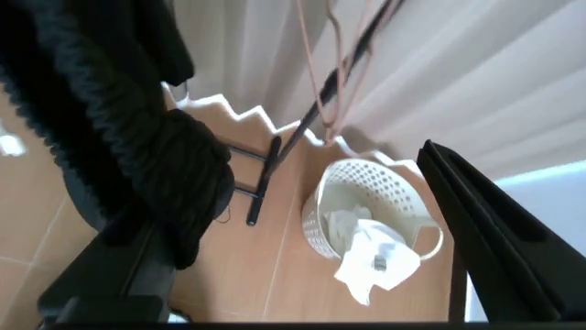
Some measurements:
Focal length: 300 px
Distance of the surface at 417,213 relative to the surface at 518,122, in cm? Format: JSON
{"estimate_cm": 44.6}
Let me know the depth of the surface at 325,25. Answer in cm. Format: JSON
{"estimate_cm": 76.0}
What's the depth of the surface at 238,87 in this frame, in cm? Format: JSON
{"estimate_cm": 117.6}
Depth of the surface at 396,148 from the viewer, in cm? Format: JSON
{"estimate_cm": 137.1}
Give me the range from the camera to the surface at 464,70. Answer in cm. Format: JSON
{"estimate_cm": 79.5}
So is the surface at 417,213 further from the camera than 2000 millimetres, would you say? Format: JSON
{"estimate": false}
